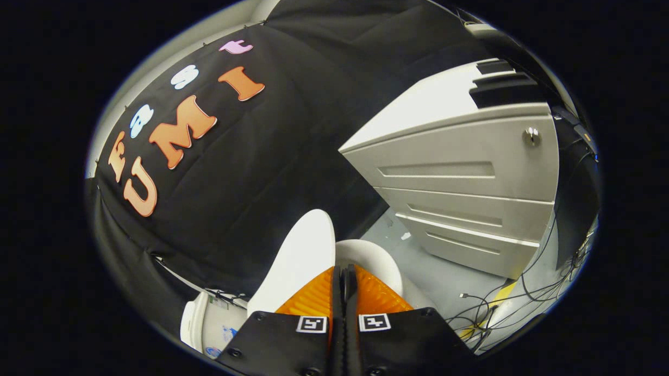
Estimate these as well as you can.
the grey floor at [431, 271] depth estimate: 56.2 centimeters.
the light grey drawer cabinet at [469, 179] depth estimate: 20.1 centimeters.
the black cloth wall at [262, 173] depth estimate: 89.0 centimeters.
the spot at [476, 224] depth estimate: 25.7 centimeters.
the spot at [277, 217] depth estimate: 96.6 centimeters.
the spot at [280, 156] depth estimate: 91.3 centimeters.
